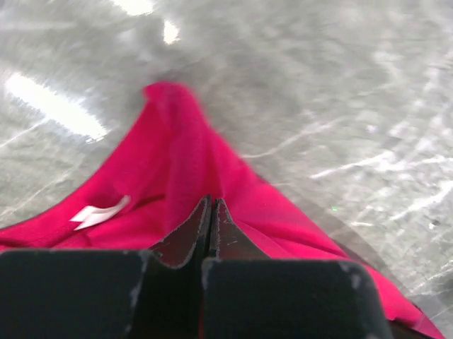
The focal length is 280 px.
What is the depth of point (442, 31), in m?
0.218
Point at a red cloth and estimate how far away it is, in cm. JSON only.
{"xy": [184, 156], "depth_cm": 18.7}
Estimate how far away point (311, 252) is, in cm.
23.9
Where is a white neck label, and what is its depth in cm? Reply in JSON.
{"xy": [99, 212], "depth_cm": 19.1}
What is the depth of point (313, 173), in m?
0.243
